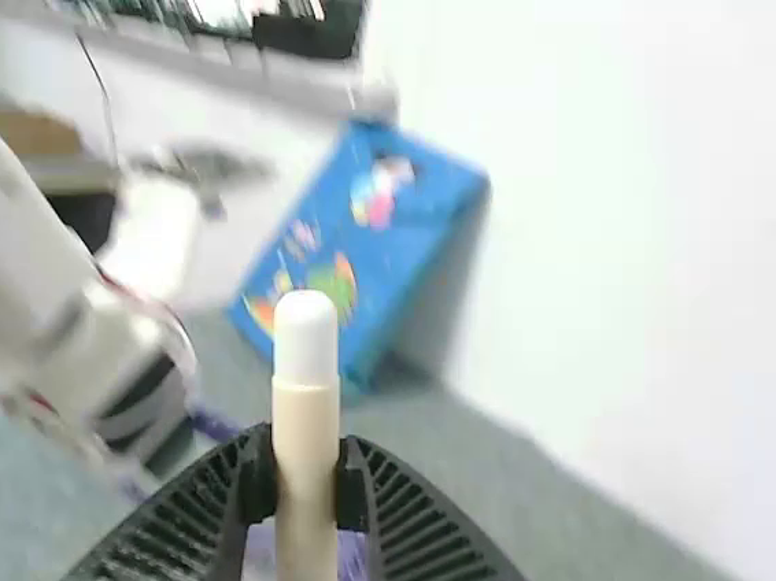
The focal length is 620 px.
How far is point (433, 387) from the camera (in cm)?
64.9
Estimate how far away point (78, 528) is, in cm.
42.8
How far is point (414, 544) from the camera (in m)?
0.095
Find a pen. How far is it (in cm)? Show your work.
Location: (306, 398)
Endpoints: (277, 474), (334, 474)
Size in the image = 334 - 277 = 57 px
Actual size ~ 1.2 cm
Depth = focal length * actual size / size in the image = 620 * 1.2 / 57 = 13.1 cm
